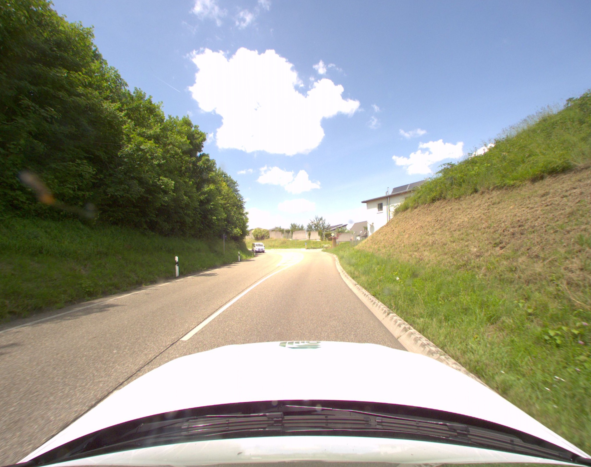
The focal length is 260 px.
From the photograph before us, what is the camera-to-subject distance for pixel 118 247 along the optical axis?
39.0 feet

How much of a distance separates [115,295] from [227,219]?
2843 cm

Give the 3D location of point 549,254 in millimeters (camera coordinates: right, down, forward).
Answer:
(4512, 383, 4498)

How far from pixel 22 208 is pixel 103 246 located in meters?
2.85

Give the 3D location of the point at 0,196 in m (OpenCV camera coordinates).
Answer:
(-10.15, -1.24, 8.92)

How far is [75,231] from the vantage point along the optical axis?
1022 centimetres

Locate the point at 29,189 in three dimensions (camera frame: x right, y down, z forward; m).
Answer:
(-9.52, -1.55, 9.28)

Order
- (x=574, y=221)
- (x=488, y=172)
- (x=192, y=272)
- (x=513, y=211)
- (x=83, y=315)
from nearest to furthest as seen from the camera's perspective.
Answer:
1. (x=574, y=221)
2. (x=83, y=315)
3. (x=513, y=211)
4. (x=488, y=172)
5. (x=192, y=272)

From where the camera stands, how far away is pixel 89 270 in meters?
9.05

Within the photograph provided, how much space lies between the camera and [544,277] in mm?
4150

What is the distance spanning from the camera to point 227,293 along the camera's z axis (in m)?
8.14

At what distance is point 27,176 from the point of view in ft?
31.2

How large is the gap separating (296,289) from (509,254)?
5.83m

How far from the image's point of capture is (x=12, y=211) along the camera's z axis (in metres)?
9.21

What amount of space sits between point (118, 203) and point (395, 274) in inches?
534

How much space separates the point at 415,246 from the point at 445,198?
14.5 ft

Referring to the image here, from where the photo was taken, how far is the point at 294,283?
33.8 feet

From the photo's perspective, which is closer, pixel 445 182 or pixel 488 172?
pixel 488 172

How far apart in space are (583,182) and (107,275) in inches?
567

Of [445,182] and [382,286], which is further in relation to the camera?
[445,182]

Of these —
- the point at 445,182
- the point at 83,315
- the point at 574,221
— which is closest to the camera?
the point at 574,221

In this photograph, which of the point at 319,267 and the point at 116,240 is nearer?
the point at 116,240

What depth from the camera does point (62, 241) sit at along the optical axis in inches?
365
